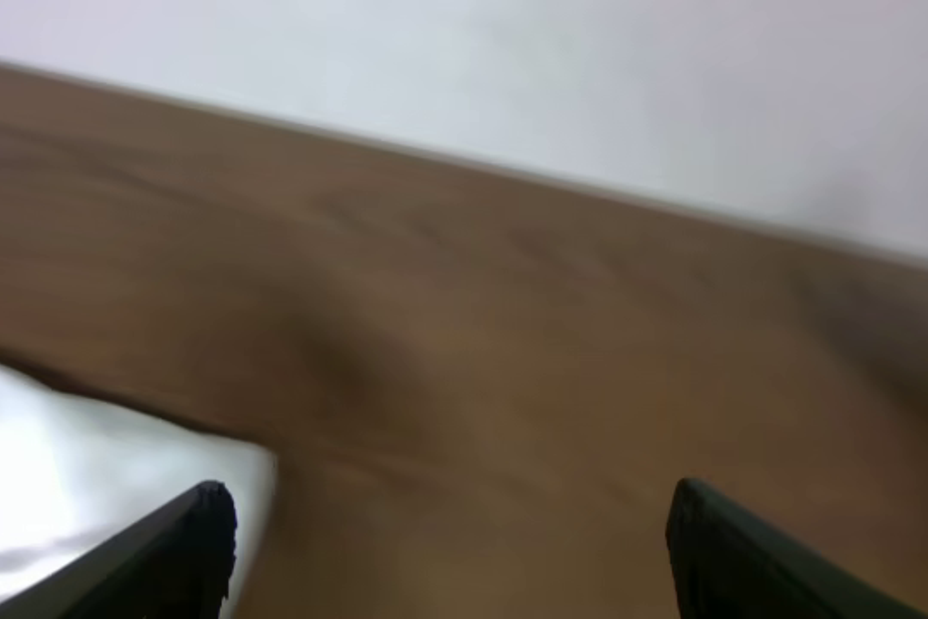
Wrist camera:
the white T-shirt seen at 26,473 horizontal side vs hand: left
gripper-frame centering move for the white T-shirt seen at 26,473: left 22.7 cm and down 14.2 cm
